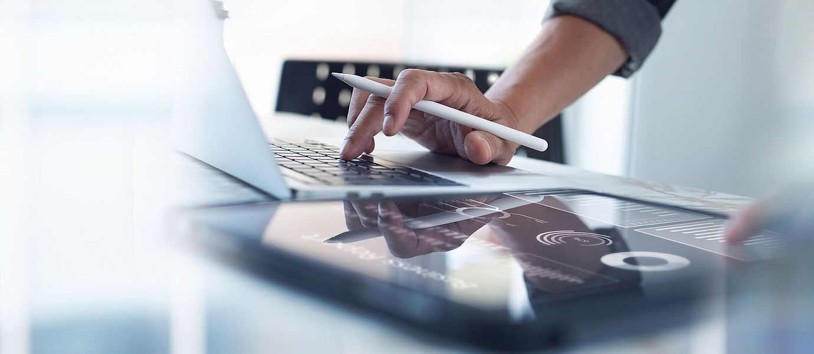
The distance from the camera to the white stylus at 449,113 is 68.8 centimeters.
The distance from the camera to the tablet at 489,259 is 43.8 centimeters.
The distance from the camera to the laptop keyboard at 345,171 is 64.5 centimeters.
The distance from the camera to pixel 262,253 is 43.9 centimeters.
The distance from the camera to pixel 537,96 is 88.0 centimeters.
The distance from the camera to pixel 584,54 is 91.9 centimeters.
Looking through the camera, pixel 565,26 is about 93.5 centimeters away.
